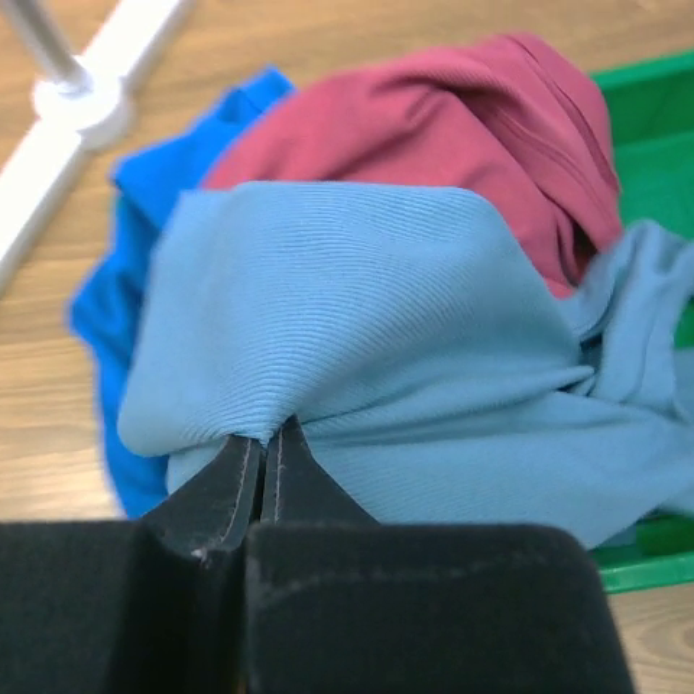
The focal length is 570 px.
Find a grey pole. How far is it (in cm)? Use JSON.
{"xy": [46, 46], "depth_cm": 33.4}
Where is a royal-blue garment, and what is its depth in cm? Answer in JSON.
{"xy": [152, 177], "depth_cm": 28.0}
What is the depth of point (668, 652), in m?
0.272
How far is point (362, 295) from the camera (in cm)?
12.8
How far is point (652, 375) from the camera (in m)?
0.253
